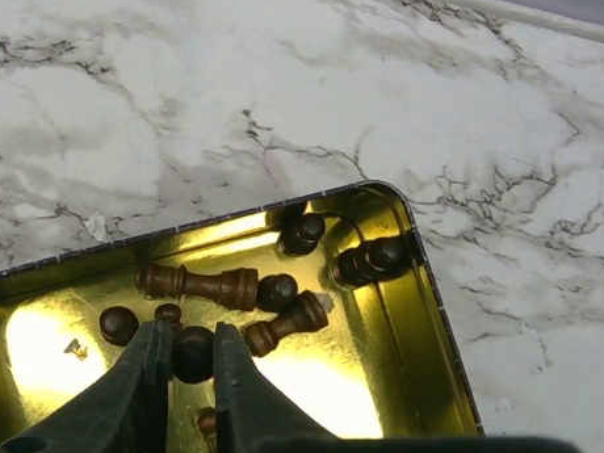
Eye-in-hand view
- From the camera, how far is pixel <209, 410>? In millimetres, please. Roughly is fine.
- Approximately 223 mm.
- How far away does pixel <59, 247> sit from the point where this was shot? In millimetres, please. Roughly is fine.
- That's 226 mm.
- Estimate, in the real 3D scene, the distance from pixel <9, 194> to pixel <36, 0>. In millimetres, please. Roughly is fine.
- approx 92 mm
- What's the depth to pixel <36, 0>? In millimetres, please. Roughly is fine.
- That's 248 mm.
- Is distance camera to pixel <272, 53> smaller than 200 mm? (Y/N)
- N
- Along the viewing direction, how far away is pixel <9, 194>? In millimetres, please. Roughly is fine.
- That's 226 mm.
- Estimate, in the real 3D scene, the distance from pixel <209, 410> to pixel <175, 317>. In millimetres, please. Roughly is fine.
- Close to 40 mm.
